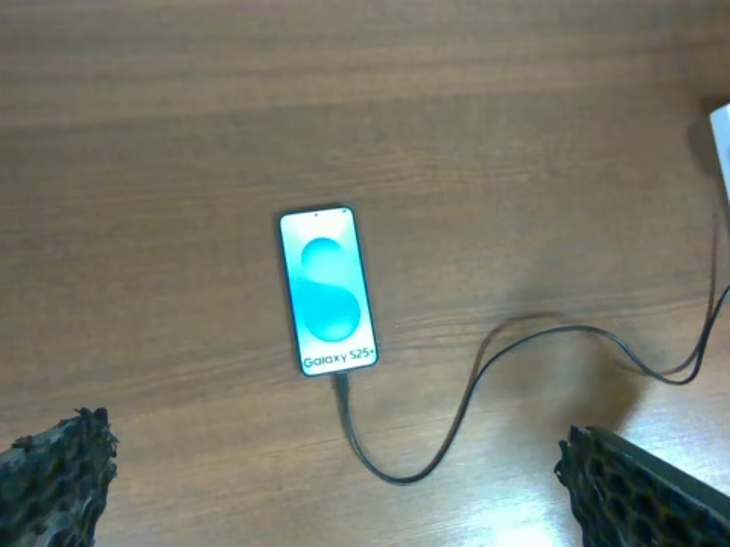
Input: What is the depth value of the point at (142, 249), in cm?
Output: 45.7 cm
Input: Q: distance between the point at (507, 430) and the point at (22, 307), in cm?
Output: 47.6 cm
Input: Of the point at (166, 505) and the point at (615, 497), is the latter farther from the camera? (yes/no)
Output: no
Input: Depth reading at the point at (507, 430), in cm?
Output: 50.5 cm
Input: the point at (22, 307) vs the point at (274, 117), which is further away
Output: the point at (274, 117)
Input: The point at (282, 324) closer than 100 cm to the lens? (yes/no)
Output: yes
